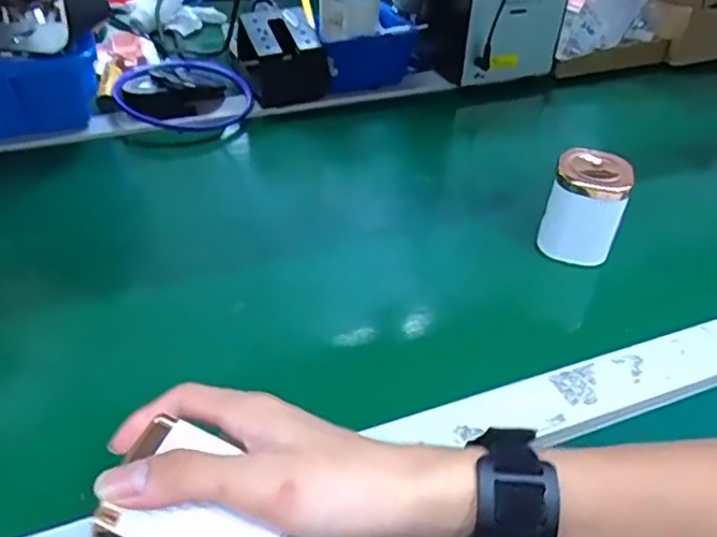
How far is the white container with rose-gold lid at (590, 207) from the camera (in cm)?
49.2
